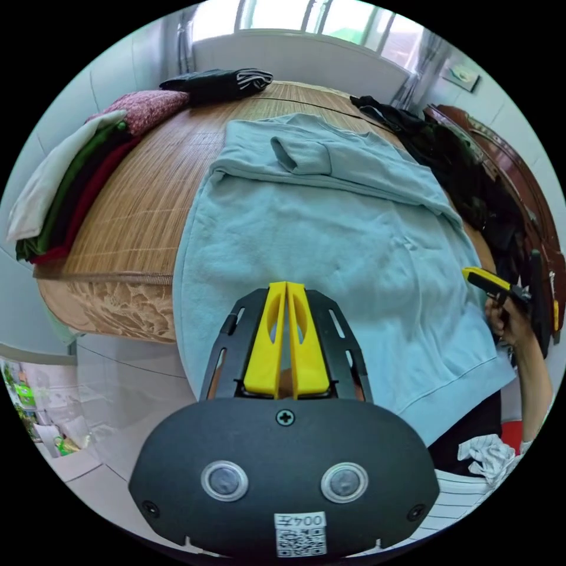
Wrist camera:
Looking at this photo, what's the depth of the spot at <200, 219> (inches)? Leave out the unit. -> 9.5
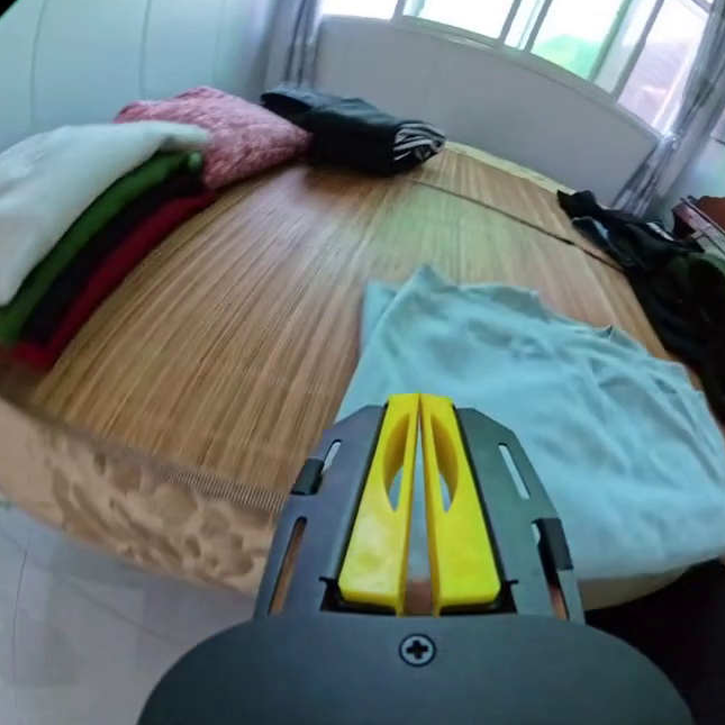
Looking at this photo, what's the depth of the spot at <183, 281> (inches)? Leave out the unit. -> 19.2
